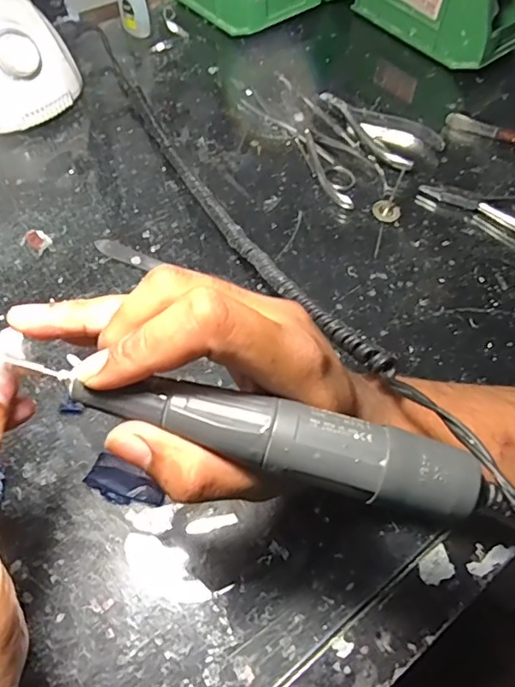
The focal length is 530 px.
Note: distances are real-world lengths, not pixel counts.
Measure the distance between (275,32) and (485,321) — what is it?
15.19 inches

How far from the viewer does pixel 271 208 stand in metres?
0.418

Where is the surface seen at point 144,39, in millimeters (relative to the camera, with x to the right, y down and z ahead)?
(-113, -306, 538)

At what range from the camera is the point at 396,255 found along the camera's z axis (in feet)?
1.301

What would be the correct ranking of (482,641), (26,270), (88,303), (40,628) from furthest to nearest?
(482,641) > (26,270) > (40,628) > (88,303)

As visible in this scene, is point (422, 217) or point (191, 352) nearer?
point (191, 352)

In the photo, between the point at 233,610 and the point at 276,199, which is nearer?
the point at 233,610

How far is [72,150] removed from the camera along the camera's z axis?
0.447 meters

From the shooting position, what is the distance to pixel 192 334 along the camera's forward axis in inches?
6.29

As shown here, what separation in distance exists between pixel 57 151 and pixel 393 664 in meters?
0.439

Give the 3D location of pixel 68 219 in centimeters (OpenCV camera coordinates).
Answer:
(-14.3, -9.5, 40.7)

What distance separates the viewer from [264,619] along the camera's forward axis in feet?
0.871

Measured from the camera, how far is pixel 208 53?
530mm

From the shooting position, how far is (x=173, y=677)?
0.821ft

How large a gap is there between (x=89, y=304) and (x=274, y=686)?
0.200 m

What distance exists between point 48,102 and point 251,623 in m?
0.424

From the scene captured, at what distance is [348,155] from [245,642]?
0.369m

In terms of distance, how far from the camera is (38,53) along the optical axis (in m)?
0.428

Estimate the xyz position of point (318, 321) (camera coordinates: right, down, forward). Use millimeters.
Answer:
(32, -11, 269)

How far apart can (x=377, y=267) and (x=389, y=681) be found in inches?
10.30

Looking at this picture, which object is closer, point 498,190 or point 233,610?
point 233,610

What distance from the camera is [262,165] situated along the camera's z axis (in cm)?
44.5

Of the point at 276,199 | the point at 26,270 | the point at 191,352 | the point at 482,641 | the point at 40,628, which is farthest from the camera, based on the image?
the point at 482,641
